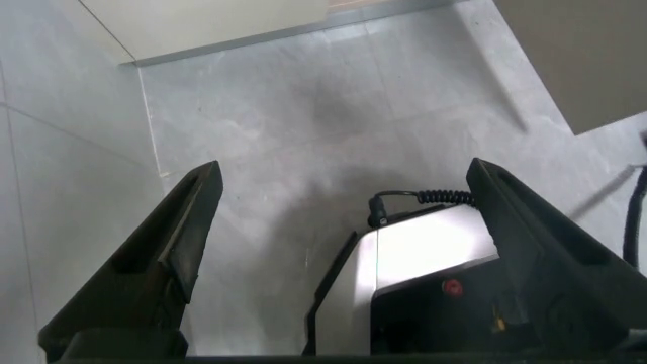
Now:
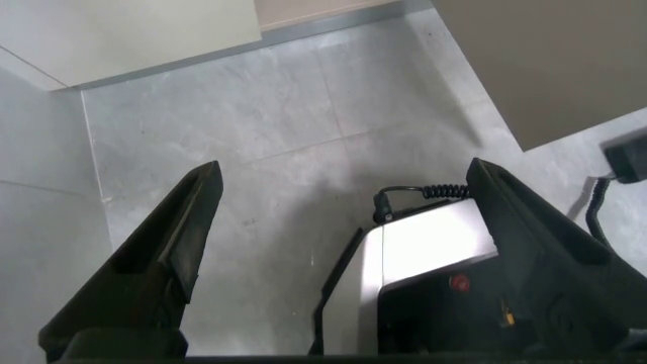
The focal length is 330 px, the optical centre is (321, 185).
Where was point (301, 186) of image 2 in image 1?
[355, 166]
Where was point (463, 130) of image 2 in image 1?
[509, 117]
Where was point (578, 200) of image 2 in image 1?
[617, 188]
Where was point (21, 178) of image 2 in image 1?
[100, 145]
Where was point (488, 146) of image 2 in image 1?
[533, 132]
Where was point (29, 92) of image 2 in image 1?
[103, 63]
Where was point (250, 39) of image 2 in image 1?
[315, 19]
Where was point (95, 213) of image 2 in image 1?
[155, 188]
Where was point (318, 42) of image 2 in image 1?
[370, 28]
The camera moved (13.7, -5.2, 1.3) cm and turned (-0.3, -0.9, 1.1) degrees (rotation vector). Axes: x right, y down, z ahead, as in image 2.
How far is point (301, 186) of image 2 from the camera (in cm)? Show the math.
In image 1: (355, 166)
Lens distortion: small
Without the rotation = (355, 166) rotated by (0.3, 0.9, -1.1) degrees = (360, 164)
Disparity in x = 360 - 301 = 59 px
Pixels from centre = 360 - 321 = 39 px
Depth = (focal length * move right - pixels from centre * move ahead) / disparity = (330 * 13.7 - 39 * 1.3) / 59 = (4521 - 50.7) / 59 = 4470.3 / 59 = 75.8 cm
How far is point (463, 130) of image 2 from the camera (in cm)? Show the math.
In image 1: (509, 117)
Lens distortion: small
Without the rotation = (509, 117) rotated by (0.3, 0.9, -1.1) degrees = (515, 111)
Disparity in x = 515 - 463 = 52 px
Pixels from centre = 515 - 321 = 194 px
Depth = (focal length * move right - pixels from centre * move ahead) / disparity = (330 * 13.7 - 194 * 1.3) / 52 = (4521 - 252.2) / 52 = 4268.8 / 52 = 82.1 cm
